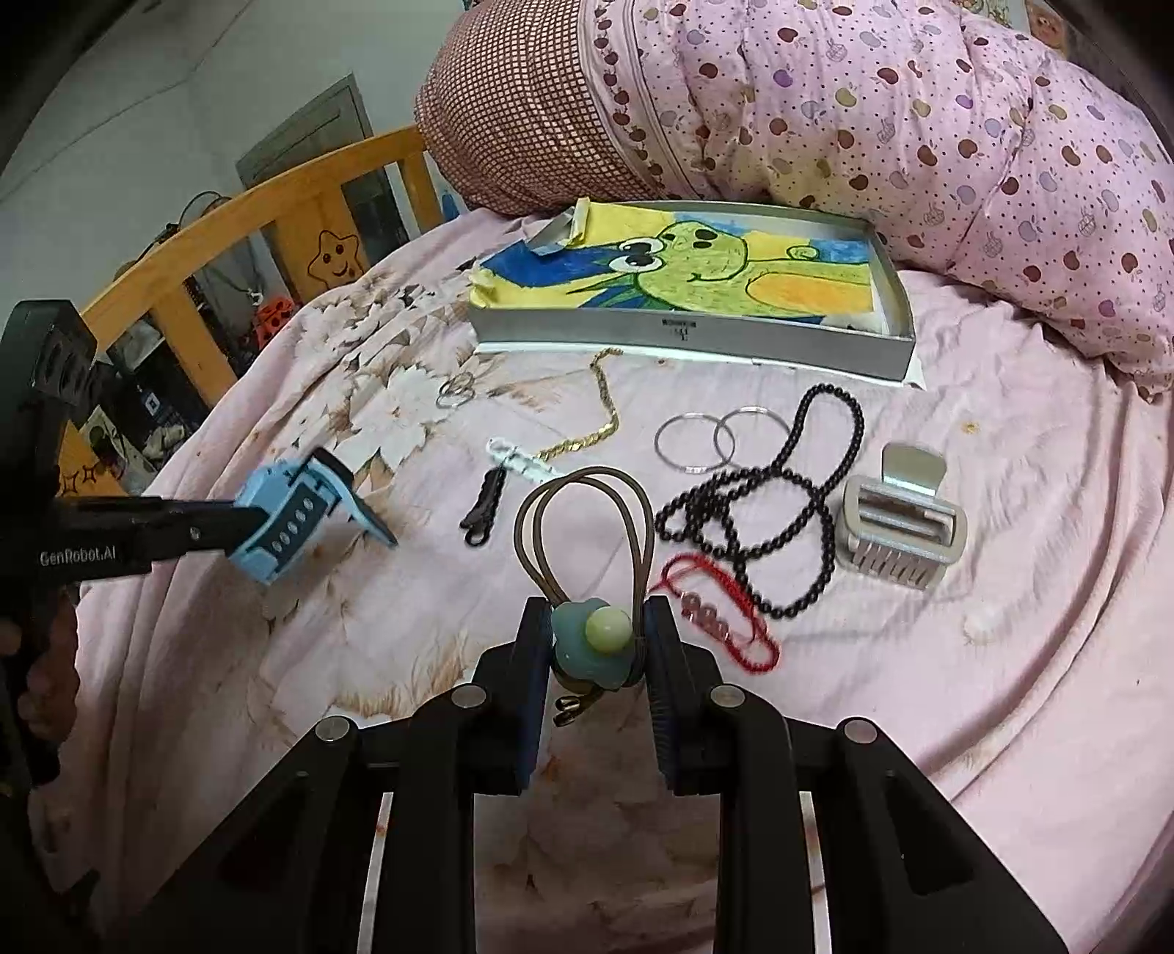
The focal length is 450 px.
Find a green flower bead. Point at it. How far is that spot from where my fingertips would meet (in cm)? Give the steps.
Where the fingertips would meet: at (594, 619), depth ≈ 12.9 cm
Green flower bead: at (595, 639), depth ≈ 10.7 cm
Ahead = object depth − fingertip depth = 10.7 − 12.9 = -2.2 cm
Right of the fingertips ≈ 0.0 cm
Down from the fingertips ≈ -0.1 cm
Distance = √(ahead² + right² + down²) = √((-2.2)² + 0.0² + (-0.1)²) = 2.2 cm
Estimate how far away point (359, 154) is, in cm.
43.5
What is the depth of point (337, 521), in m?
0.250
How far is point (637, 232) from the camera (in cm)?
44.5
